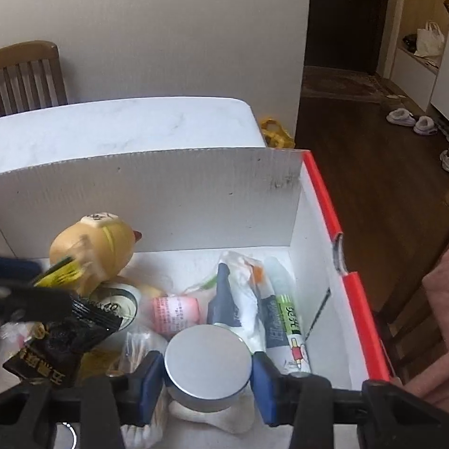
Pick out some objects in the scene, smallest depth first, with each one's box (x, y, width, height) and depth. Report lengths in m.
- black snack packet: [3, 295, 120, 92]; 0.197 m
- white slipper: [414, 116, 24, 20]; 1.899 m
- white slipper: [386, 108, 30, 19]; 1.949 m

